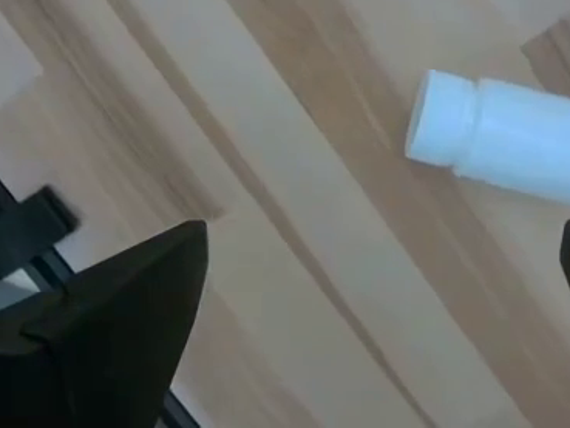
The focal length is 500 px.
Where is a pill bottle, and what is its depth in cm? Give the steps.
Pixel: (508, 136)
Endpoints: (499, 186), (523, 87)
Span in pixels = √((523 − 499)² + (186 − 87)²) = 102 px
Real span ≈ 3.8 cm
Depth = focal length × real span ÷ span in pixels = 500 × 3.8 ÷ 102 = 18.6 cm
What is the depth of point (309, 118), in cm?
22.2
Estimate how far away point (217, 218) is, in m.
0.234
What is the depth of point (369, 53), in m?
0.215
